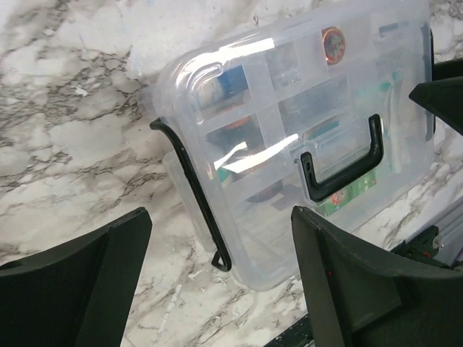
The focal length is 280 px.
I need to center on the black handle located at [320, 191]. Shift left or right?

Looks like right.

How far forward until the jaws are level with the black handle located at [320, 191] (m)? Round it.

Approximately 0.04 m.

